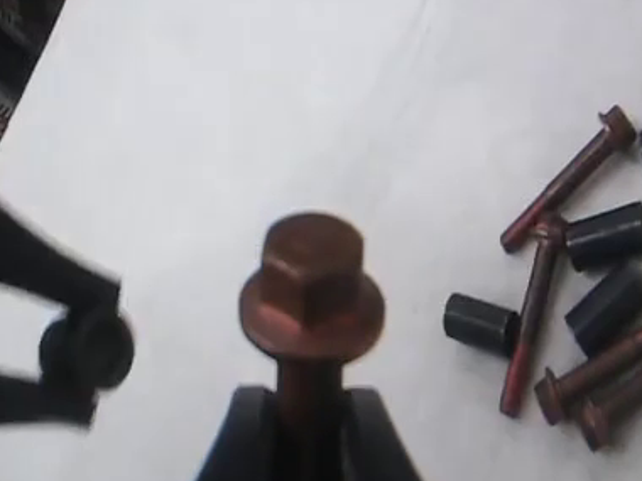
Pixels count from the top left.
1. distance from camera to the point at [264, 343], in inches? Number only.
4.4
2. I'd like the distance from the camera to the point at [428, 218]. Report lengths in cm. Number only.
42.0
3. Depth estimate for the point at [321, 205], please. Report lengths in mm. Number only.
466
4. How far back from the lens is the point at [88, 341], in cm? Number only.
24.7
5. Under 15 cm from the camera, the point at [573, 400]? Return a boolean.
false
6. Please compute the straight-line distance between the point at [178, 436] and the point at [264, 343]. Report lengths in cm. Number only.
38.3
